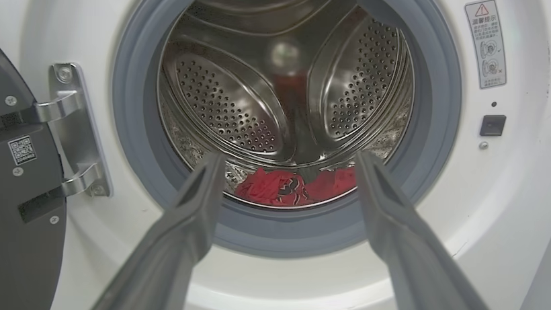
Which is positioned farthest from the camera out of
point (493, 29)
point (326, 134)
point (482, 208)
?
point (326, 134)

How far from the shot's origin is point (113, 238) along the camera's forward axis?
1.307 feet

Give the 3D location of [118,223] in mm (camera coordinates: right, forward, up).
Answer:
(-181, 395, -79)

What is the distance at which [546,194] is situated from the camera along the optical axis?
0.336m

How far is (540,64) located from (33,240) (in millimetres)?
483

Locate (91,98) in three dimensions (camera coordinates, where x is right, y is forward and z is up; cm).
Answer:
(-17.9, 32.8, 5.5)

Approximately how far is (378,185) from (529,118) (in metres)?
0.316

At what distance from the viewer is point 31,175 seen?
29.0cm

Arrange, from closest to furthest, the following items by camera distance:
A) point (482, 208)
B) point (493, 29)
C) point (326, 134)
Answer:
1. point (493, 29)
2. point (482, 208)
3. point (326, 134)

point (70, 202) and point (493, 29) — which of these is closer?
point (493, 29)

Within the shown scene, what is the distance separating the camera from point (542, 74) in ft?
0.926

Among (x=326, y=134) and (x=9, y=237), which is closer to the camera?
(x=9, y=237)

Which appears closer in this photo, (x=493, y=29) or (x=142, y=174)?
(x=493, y=29)

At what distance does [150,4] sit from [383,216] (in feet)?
0.938

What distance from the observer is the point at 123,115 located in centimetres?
33.3

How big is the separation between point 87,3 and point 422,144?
347 millimetres

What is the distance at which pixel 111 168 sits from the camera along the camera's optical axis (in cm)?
36.3

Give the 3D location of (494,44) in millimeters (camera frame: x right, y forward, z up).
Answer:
(203, 287, 103)

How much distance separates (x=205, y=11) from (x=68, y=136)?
401mm

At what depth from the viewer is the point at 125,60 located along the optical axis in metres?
0.309

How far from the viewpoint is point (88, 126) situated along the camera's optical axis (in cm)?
33.9

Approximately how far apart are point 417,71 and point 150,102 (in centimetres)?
27.9

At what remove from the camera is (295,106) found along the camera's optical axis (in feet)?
2.405
